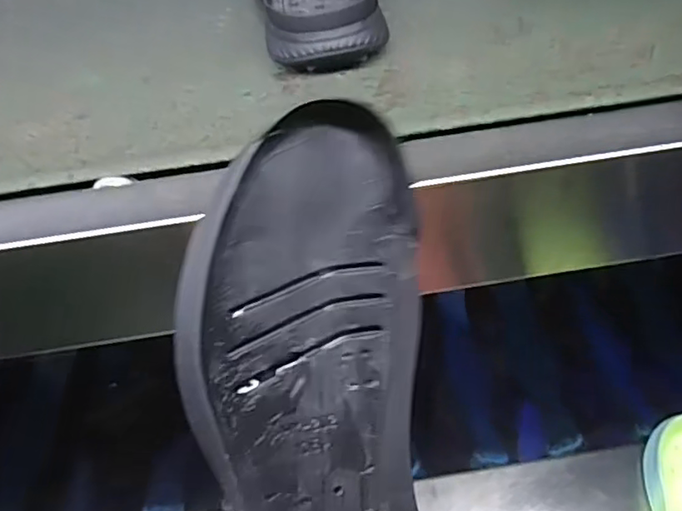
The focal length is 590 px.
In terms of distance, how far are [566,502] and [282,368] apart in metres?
0.467

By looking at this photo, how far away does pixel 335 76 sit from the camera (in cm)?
42.5

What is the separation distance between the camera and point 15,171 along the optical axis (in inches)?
15.59

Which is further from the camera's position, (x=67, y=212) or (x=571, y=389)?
(x=571, y=389)

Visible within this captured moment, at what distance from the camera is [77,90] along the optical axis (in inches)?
18.13

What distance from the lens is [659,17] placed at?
17.43 inches

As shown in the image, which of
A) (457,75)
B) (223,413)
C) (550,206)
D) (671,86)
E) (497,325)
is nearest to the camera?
(223,413)

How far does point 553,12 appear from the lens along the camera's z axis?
47.6cm

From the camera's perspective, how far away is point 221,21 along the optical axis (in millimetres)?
522

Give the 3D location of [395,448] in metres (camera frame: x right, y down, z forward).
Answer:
(0.027, 0.090, 0.277)

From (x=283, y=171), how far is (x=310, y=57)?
6.43 inches

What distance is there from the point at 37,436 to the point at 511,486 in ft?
1.873

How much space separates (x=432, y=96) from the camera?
1.298 ft

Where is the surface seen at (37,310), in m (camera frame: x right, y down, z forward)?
(-0.296, 0.053, 0.606)

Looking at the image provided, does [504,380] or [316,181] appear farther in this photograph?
[504,380]

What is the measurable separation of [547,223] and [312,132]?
1.730 ft

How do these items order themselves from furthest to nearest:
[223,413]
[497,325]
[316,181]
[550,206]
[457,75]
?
[497,325] > [550,206] > [457,75] > [316,181] > [223,413]

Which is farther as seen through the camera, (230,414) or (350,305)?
(350,305)

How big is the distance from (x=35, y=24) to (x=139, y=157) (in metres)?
0.276

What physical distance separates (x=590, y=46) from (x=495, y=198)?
0.331 meters

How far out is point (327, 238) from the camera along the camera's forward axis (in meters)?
0.291

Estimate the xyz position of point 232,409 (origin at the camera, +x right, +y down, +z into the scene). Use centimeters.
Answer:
(-4.5, 6.5, 25.7)

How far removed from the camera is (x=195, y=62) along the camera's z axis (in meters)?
0.476
